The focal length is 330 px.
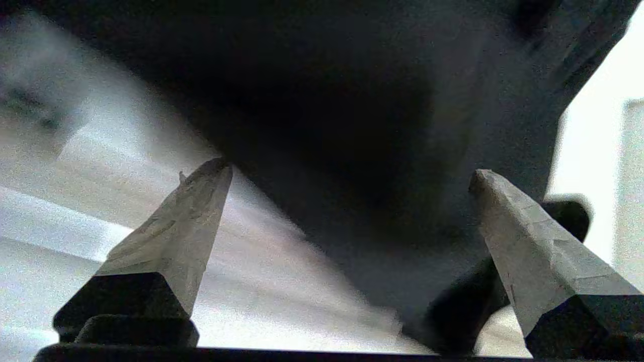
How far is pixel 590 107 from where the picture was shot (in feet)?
1.427
